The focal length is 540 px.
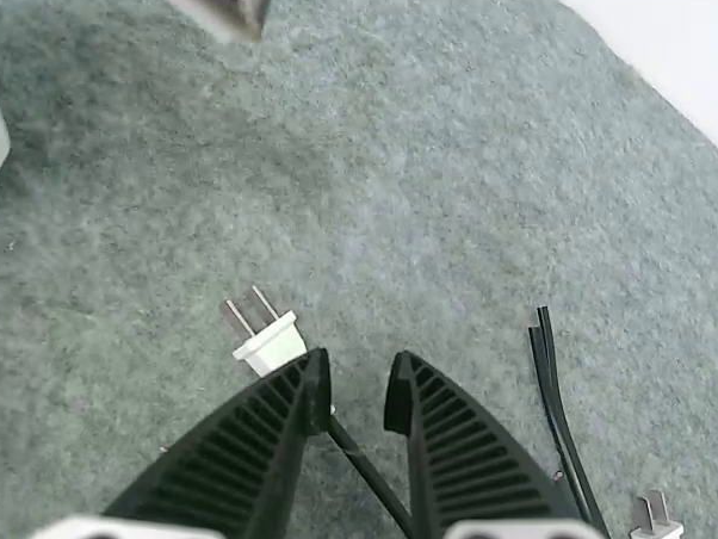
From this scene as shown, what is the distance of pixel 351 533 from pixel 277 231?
4.51 inches

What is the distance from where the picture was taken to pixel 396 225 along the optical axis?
0.245 m

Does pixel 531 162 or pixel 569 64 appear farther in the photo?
pixel 569 64

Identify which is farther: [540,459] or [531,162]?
[531,162]

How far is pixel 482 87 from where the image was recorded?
1.024 feet

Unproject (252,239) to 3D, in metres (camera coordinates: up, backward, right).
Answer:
(0.012, -0.210, -0.041)

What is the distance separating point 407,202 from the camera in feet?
0.832

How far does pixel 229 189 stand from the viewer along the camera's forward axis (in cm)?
21.3

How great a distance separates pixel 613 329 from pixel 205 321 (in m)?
0.217

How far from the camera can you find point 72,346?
17.0cm

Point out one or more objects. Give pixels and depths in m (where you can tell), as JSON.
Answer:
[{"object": "white two-prong plug", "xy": [268, 339], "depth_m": 0.190}, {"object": "black cord", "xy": [364, 469]}]

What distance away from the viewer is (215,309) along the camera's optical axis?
0.193 metres

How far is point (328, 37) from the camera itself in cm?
26.9

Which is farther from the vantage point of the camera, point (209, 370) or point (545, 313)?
point (545, 313)

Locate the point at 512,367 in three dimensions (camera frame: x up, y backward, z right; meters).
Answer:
(-0.046, -0.247, 0.071)

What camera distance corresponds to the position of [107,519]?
75 millimetres

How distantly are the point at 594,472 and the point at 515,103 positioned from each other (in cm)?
20.9

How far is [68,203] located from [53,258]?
2.0 centimetres
